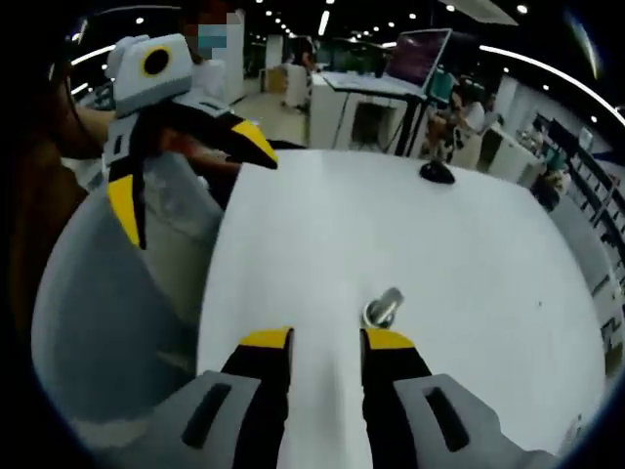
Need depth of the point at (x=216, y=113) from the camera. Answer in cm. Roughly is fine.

Roughly 13cm from the viewpoint.

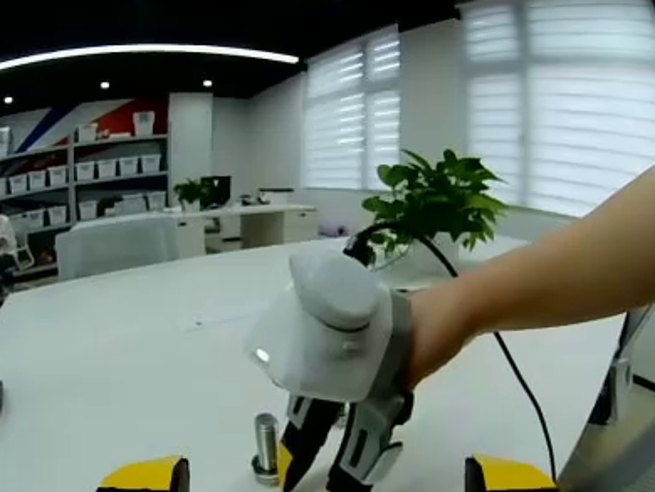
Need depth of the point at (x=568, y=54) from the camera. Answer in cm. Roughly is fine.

Roughly 183cm from the viewpoint.

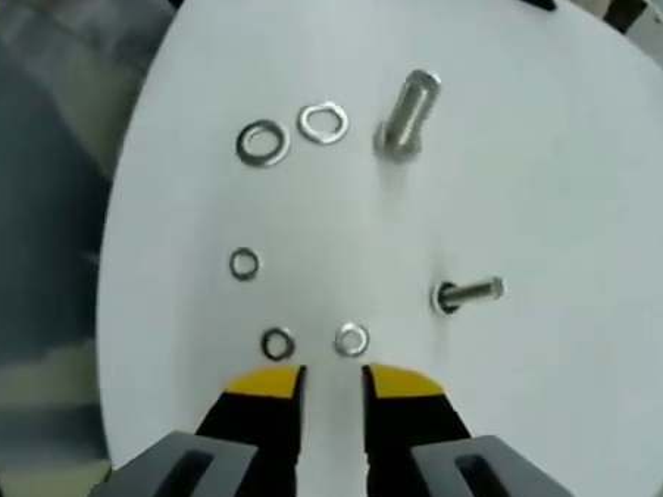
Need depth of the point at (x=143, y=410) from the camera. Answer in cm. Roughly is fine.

Roughly 15cm from the viewpoint.

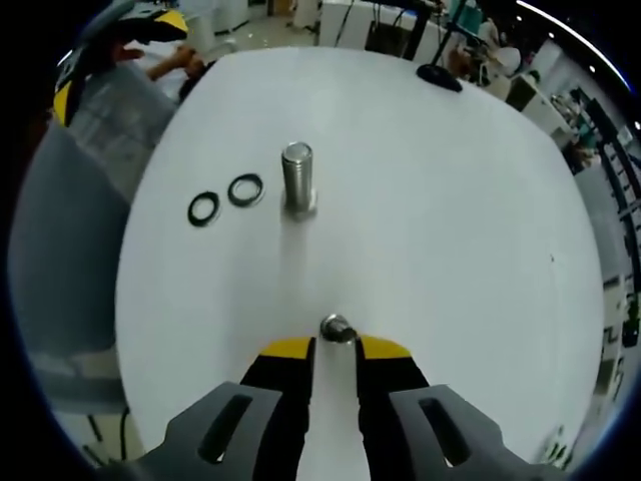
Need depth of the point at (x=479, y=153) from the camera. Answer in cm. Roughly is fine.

Roughly 23cm from the viewpoint.

